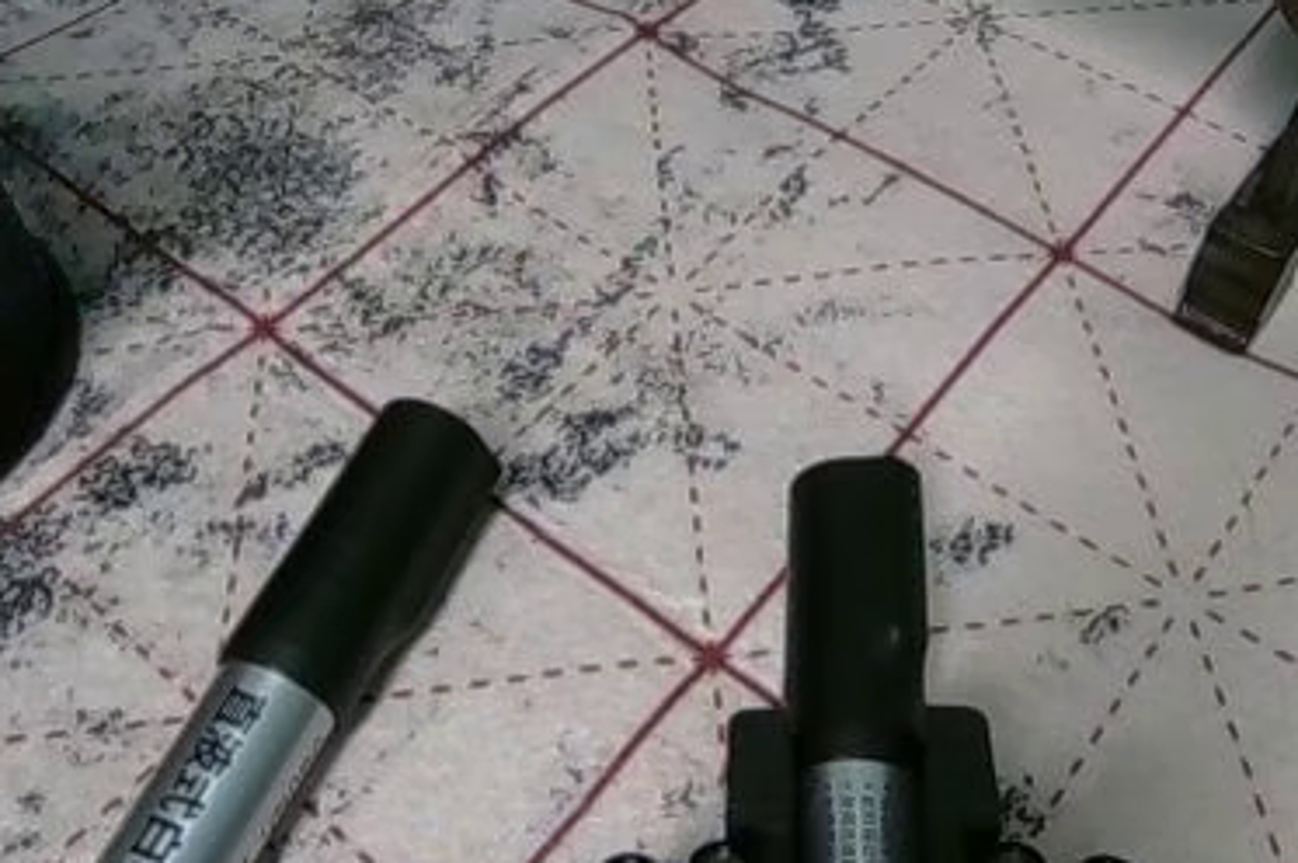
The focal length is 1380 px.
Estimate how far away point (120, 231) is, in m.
0.253
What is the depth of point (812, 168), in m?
0.265
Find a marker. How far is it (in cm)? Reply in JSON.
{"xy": [363, 579], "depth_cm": 18.8}
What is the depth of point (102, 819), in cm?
18.1
